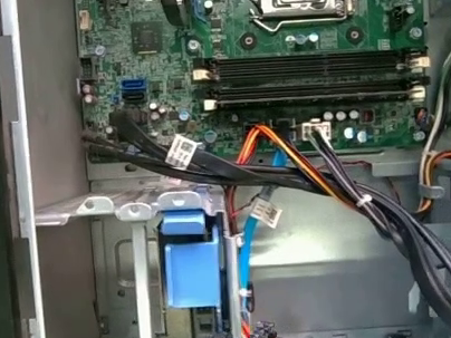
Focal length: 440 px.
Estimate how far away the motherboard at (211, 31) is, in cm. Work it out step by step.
Actual size ≈ 24.3 cm
Endpoints: (78, 31), (424, 31)
Size in the image = 424 - 78 = 346 px
Depth = focal length × actual size / size in the image = 440 × 24.3 / 346 = 30.9 cm
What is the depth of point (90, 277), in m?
0.321
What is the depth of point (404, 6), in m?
0.306
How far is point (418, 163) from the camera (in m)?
0.321
